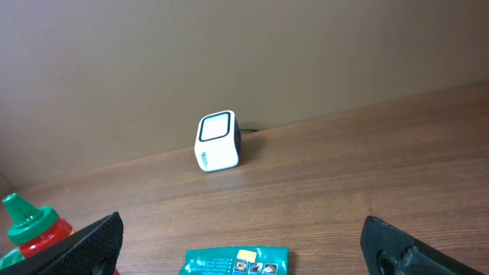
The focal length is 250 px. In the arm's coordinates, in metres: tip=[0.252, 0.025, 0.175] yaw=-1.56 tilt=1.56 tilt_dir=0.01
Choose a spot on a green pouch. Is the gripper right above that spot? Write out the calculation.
Green pouch: at (237, 260)
Going straight down, the gripper lands: below the picture
Offset right in the picture ~ -0.057 m
Offset up in the picture ~ 0.126 m
Picture right, in the arm's axes = (cos(yaw), sin(yaw)) = (cos(-1.56), sin(-1.56)) = (0.011, -1.000)
Picture up, in the arm's axes = (-sin(yaw), cos(yaw)) = (1.000, 0.011)
Move = offset right * picture right + offset up * picture up = -0.057 * (0.011, -1.000) + 0.126 * (1.000, 0.011) = (0.125, 0.058) m
Target = tip + move = (0.252, 0.025) + (0.125, 0.058) = (0.377, 0.083) m
Length of the move = sqrt(0.125**2 + 0.058**2) = 0.138 m
Lined up (within 0.02 m)? 0.138 >= 0.02, so no
